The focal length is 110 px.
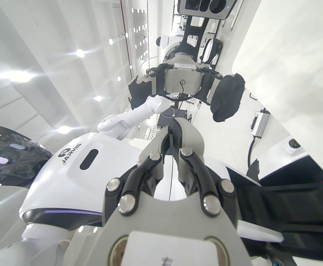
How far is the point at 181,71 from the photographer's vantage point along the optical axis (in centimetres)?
16.6

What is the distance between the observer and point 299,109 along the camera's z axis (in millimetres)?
255

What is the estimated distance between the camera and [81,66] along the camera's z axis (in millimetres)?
4275

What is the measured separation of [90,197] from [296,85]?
0.588m

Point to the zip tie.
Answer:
[171, 175]

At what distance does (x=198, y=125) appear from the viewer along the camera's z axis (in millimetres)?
3571

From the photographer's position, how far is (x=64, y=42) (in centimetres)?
362.5

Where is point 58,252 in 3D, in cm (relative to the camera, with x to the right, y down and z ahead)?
(-29.7, 33.8, 28.9)

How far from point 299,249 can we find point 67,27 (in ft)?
20.215

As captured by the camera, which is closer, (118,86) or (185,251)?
(185,251)

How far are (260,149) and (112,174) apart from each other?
133.8 centimetres

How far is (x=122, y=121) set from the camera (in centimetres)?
55.1

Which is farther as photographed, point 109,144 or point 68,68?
point 68,68

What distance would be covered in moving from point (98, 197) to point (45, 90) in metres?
5.068

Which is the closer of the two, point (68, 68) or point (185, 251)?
point (185, 251)

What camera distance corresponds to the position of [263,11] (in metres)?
0.413

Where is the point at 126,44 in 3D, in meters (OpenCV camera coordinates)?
(-2.405, -4.375, 6.120)

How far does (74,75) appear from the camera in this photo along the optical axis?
161.90 inches
